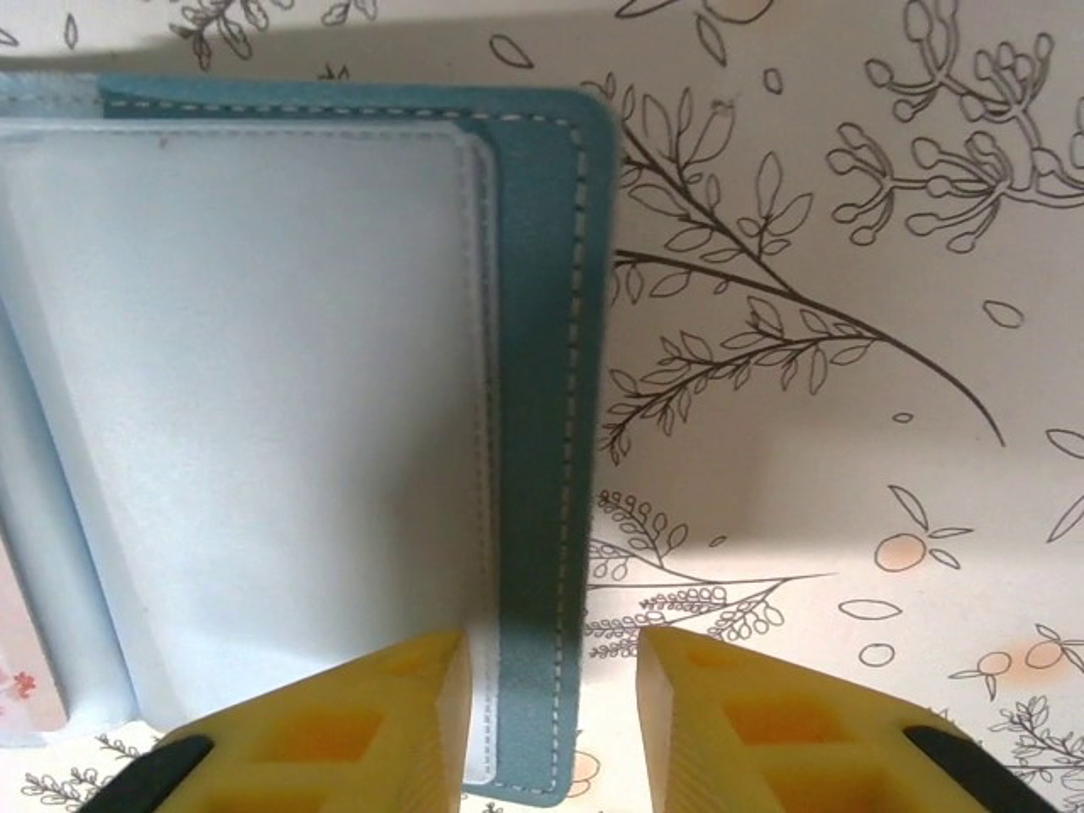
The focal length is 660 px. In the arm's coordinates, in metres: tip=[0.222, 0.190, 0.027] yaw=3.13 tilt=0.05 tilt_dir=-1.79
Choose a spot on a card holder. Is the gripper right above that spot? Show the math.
Card holder: at (302, 331)
Spot straight below the gripper: (554, 640)
Offset right in the picture ≈ -0.030 m
Offset up in the picture ≈ 0.048 m
Picture right, in the arm's axes = (cos(yaw), sin(yaw)) = (cos(3.13), sin(3.13)) = (-1.000, 0.012)
Picture up, in the arm's axes = (-sin(yaw), cos(yaw)) = (-0.012, -1.000)
Move = offset right × picture right + offset up × picture up = -0.030 × (-1.000, 0.012) + 0.048 × (-0.012, -1.000) = (0.029, -0.048) m
New position = tip + move = (0.222, 0.190) + (0.029, -0.048) = (0.251, 0.142) m
Length of the move = √(0.029² + (-0.048)²) = 0.056 m
Lined up (within 0.02 m)? 0.056 ≥ 0.02, so no
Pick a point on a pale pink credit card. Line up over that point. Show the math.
Pale pink credit card: at (31, 703)
Spot straight below the gripper: (554, 640)
Offset right in the picture ≈ -0.082 m
Offset up in the picture ≈ -0.013 m
Picture right, in the arm's axes = (cos(yaw), sin(yaw)) = (cos(3.13), sin(3.13)) = (-1.000, 0.012)
Picture up, in the arm's axes = (-sin(yaw), cos(yaw)) = (-0.012, -1.000)
Move = offset right × picture right + offset up × picture up = -0.082 × (-1.000, 0.012) + (-0.013) × (-0.012, -1.000) = (0.082, 0.012) m
New position = tip + move = (0.222, 0.190) + (0.082, 0.012) = (0.304, 0.202) m
Length of the move = √(0.082² + 0.012²) = 0.083 m
Lined up already (within 0.02 m)? 0.083 ≥ 0.02, so no
